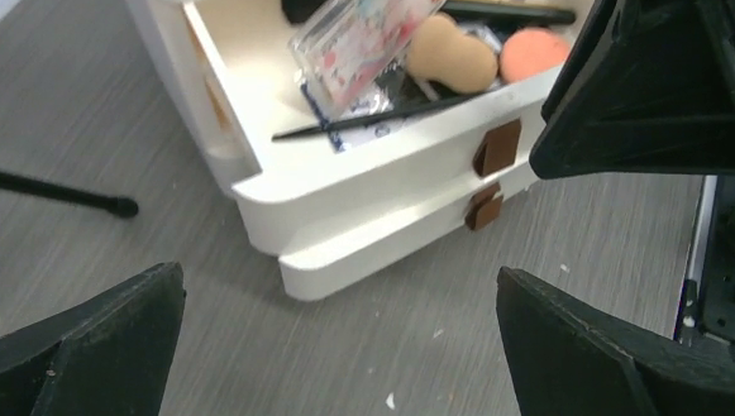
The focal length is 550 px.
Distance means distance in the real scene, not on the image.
Point column 457, row 296 and point column 70, row 391: distance? ~0.387 metres
Point column 692, row 6 and point column 649, row 128: distance? ~0.050 metres
Point column 162, row 170 and point column 387, row 349: distance? ~0.253 metres
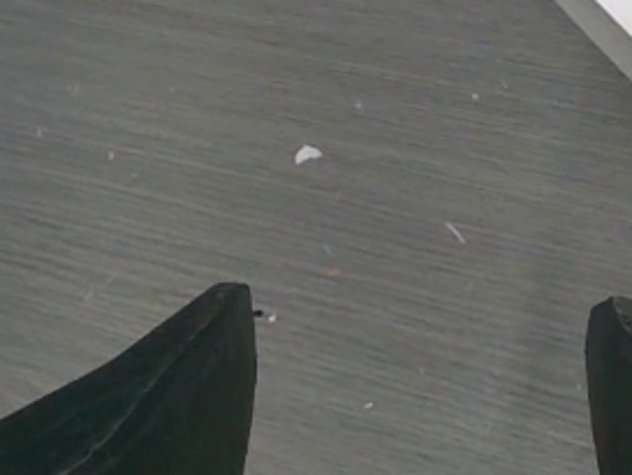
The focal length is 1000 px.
Point column 49, row 70 and point column 410, row 1: distance? ~0.154 metres
Point column 133, row 369 and point column 387, row 212: distance? ~0.265 metres
Point column 556, row 295 and point column 630, row 103: distance? ~0.074 metres
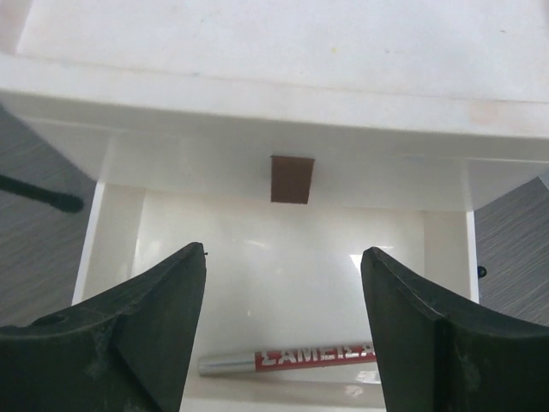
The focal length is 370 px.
Point column 213, row 182 and point column 298, row 217: distance? ~0.101 metres
Point column 174, row 37 and point column 350, row 302: distance? ~0.211 metres
Point column 381, row 201 and point column 222, row 320: distance? ~0.145 metres
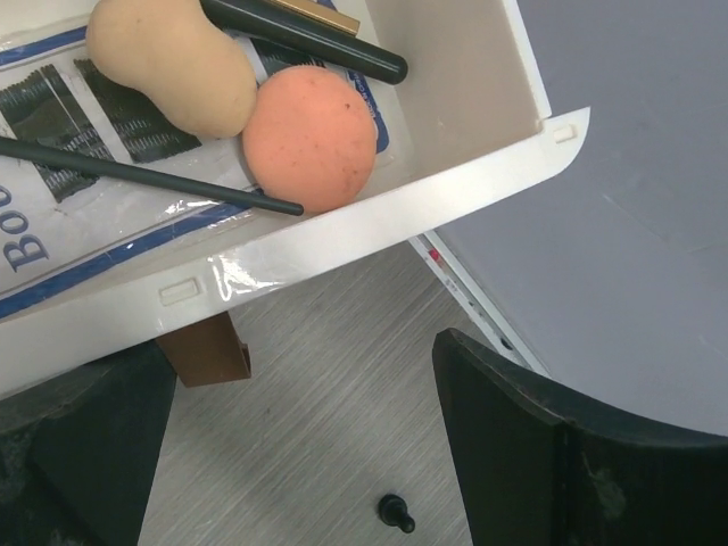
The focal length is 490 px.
Point column 330, row 146 and point column 364, row 523: distance? ~0.286 metres
Point column 629, row 469 and point column 587, row 291: distance? ~0.311 metres
Point column 198, row 164 and point column 256, row 412: distance? ~0.205 metres
